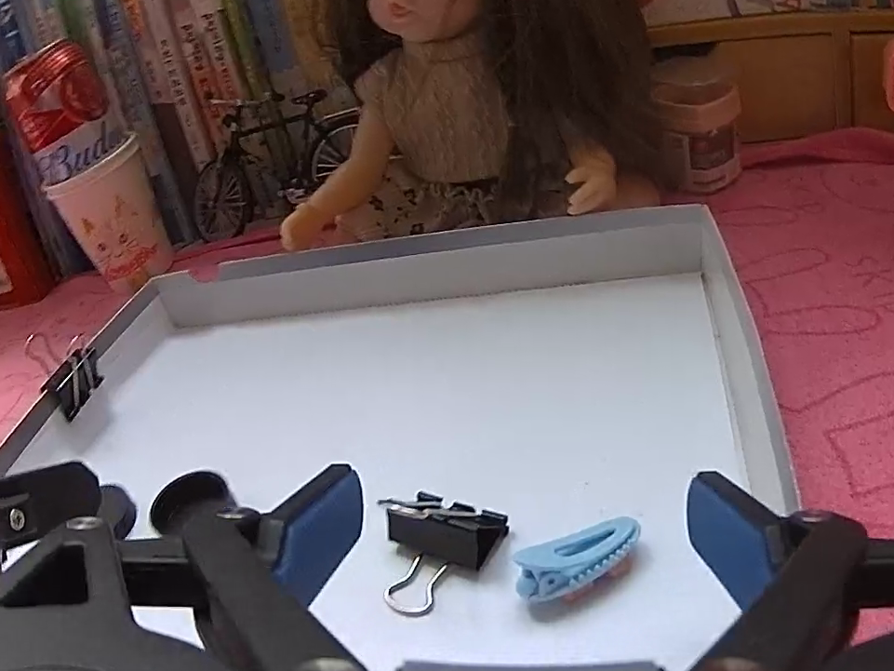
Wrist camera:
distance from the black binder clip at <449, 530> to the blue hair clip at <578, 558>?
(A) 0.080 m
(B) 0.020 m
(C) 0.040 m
(C)
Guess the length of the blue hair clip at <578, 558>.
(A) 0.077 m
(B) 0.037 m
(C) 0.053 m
(B)
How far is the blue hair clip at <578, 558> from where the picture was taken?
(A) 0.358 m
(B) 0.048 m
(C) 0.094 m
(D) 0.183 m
(D)
